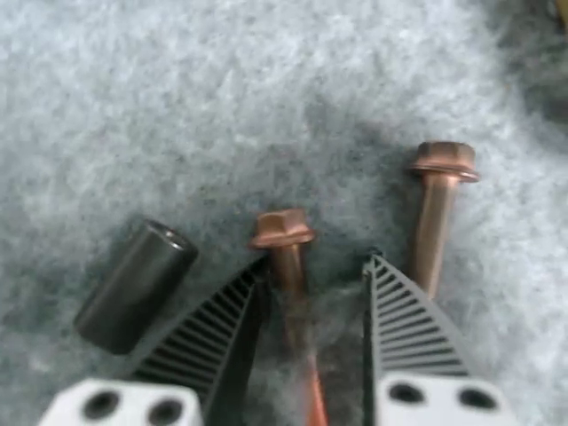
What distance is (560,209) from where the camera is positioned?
12.6 cm

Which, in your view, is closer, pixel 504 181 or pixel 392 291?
pixel 392 291

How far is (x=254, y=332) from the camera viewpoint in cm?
11.2

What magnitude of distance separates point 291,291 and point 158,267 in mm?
36

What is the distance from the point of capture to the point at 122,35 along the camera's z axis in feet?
0.39

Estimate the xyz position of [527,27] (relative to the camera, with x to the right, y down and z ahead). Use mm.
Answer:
(78, -60, 128)

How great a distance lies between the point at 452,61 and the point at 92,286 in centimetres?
12.8

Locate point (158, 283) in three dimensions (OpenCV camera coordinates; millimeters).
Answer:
(-33, 18, 105)

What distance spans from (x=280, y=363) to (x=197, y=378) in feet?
0.12

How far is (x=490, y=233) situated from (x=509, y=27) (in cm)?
6.6

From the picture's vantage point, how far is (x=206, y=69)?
0.12 meters

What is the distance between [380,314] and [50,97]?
0.360 ft

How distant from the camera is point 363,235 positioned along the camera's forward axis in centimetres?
12.1

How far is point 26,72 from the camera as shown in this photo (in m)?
0.12

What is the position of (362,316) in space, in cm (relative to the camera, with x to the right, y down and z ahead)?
(2.4, 3.1, 12.0)

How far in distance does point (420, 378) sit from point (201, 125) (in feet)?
0.29

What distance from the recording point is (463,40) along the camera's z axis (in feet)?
0.41

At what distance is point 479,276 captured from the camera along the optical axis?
12.3cm

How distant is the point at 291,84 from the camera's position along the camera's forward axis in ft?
0.40
